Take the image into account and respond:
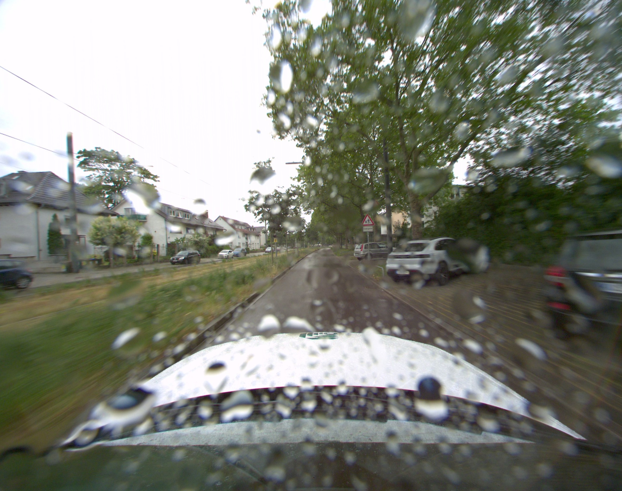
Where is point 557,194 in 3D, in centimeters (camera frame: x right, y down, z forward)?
(905, -183, 872)

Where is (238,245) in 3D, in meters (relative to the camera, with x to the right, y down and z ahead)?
(-18.85, 0.41, 56.84)

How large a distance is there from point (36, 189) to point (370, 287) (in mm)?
35216

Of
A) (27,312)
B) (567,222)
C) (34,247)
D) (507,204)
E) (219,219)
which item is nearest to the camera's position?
(27,312)

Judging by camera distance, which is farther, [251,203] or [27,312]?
[251,203]

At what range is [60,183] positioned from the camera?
88.3ft

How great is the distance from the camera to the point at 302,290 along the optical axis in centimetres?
805

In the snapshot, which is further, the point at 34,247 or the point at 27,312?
the point at 34,247

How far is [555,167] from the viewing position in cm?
962

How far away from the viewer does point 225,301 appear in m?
5.77

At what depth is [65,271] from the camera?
60.4 ft

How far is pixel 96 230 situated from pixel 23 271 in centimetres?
1419

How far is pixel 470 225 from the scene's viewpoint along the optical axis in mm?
14556

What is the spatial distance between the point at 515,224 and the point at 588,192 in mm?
2911

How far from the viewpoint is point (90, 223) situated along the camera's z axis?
24.5 m

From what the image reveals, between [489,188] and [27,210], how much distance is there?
3862 centimetres

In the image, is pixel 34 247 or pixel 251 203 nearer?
pixel 251 203

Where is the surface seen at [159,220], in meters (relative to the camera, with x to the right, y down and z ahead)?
(-24.73, -3.74, 36.97)

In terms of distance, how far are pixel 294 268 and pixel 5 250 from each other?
2927cm

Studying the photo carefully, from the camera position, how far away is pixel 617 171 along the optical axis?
7496 mm

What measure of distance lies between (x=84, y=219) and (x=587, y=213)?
137 ft

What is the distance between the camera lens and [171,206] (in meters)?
46.2

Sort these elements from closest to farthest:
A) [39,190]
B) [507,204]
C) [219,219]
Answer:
1. [507,204]
2. [39,190]
3. [219,219]
